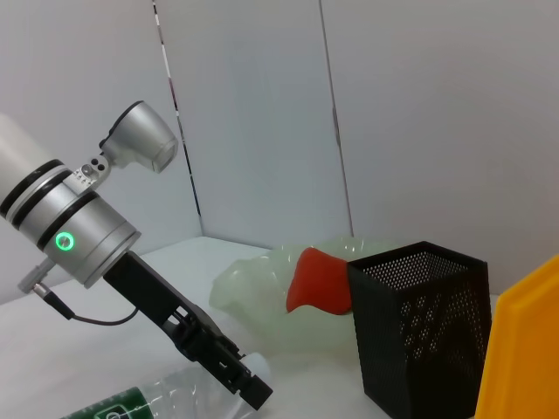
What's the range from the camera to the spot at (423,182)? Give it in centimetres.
It's about 57.3 cm away.
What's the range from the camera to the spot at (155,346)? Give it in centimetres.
It's about 56.8 cm away.
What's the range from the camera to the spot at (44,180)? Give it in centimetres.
It's about 34.3 cm away.
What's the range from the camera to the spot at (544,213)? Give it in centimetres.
It's about 48.2 cm away.
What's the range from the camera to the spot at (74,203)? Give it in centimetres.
It's about 34.8 cm away.
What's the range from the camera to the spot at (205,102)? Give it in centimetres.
It's about 87.0 cm away.
